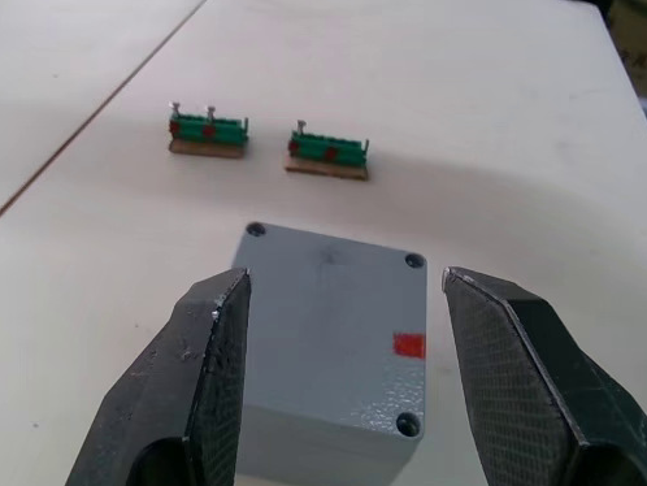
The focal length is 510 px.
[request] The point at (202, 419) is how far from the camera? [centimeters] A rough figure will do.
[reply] ~6cm.
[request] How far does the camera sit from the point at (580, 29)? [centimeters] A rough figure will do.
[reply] ~54cm.
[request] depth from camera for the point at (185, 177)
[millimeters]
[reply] ~299mm.
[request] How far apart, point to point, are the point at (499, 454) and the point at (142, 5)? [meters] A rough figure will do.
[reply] ~0.49m.
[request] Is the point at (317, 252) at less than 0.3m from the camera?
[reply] Yes.
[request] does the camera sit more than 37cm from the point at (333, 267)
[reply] No.
